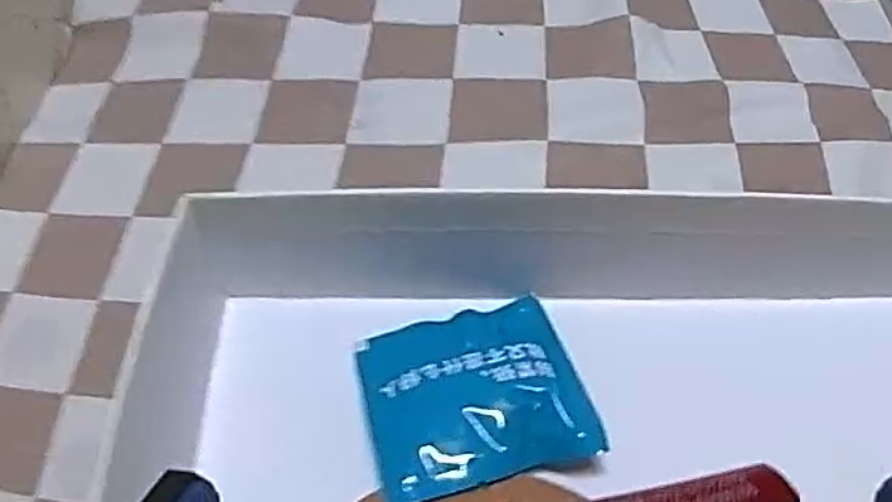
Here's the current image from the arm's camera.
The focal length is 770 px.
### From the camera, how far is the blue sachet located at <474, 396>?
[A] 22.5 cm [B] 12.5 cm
[A] 22.5 cm

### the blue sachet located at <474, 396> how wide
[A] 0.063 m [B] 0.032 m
[A] 0.063 m

